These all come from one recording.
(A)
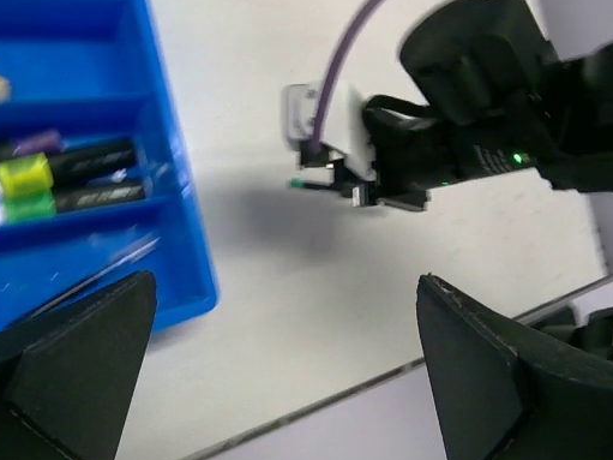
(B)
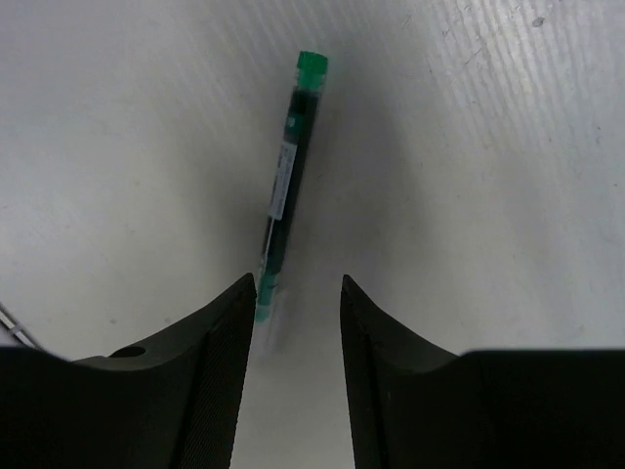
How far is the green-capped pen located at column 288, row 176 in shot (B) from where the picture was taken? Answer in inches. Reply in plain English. Its depth is about 5.5 inches.
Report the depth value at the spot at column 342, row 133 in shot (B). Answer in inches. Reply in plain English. 5.2 inches, roughly.
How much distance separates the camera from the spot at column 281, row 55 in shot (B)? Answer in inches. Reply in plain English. Roughly 4.9 inches.
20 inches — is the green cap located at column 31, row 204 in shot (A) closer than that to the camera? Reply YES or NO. YES.
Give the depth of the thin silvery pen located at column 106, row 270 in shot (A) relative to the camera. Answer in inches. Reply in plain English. 15.1 inches or so.
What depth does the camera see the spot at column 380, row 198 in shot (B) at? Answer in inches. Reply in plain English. Estimated at 5.6 inches.
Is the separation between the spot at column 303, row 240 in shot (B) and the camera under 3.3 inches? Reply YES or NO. NO.
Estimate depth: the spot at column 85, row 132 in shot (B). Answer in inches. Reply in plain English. I'd say 6.0 inches.
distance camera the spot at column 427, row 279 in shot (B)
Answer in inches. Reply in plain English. The depth is 6.0 inches.
